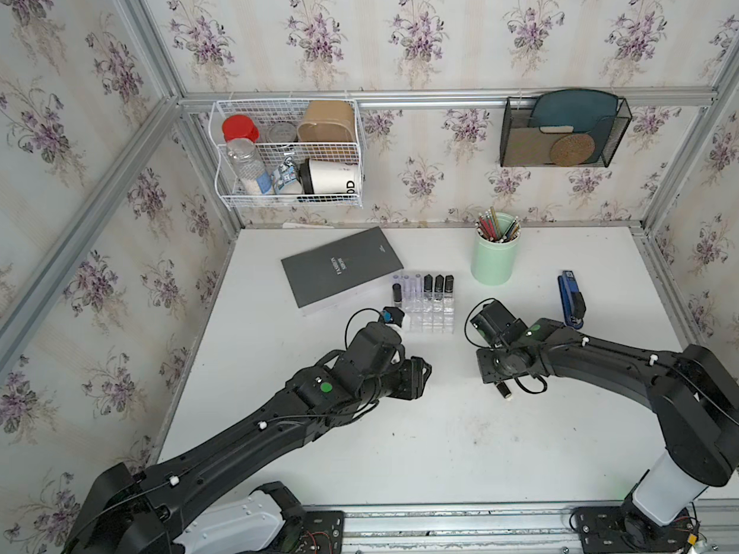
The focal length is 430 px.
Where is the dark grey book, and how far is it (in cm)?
(317, 273), 107.9 cm
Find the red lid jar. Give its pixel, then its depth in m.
(234, 126), 0.930 m
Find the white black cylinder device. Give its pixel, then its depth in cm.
(317, 176), 93.6 cm
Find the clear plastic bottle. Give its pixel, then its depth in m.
(248, 169), 0.929 m
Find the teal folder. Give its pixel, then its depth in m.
(581, 111), 0.944 m
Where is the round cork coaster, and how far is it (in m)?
(567, 150), 0.994 m
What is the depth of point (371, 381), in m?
0.64
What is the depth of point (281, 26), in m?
0.87
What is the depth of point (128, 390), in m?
0.83
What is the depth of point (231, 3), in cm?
83.3
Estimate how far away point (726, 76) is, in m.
0.92
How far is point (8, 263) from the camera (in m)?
0.60
